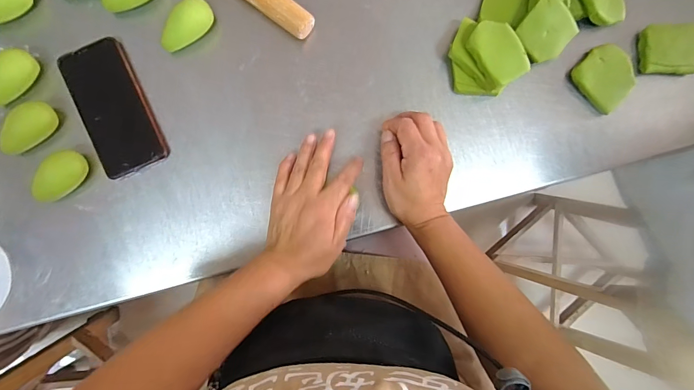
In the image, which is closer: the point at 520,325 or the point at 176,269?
the point at 520,325

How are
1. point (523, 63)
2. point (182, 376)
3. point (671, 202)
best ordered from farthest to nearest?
point (671, 202) → point (523, 63) → point (182, 376)

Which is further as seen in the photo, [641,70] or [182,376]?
[641,70]

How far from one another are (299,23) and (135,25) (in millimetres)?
211

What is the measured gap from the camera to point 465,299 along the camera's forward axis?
0.360m

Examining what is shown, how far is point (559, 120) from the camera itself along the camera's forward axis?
1.517ft

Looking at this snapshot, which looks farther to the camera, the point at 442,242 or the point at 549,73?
the point at 549,73

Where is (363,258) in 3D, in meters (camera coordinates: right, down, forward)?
(0.022, 0.086, 0.495)

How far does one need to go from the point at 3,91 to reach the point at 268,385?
1.495 feet

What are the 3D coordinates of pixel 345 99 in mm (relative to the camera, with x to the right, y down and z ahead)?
(-2, -117, 447)

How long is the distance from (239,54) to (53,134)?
242 millimetres

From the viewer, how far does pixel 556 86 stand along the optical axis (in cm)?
46.2

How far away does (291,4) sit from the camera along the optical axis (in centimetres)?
41.9

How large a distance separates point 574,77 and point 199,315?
510 millimetres

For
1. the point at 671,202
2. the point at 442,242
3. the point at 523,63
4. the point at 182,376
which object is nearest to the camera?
the point at 182,376

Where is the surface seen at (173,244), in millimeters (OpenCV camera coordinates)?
(-209, 60, 440)

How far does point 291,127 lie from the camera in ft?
1.455

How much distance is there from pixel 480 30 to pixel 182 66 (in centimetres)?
35.7

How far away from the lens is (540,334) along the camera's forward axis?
1.047ft

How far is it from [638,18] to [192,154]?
1.913ft

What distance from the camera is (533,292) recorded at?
47.99 inches

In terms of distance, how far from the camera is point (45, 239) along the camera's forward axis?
1.423ft

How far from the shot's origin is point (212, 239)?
44.1cm
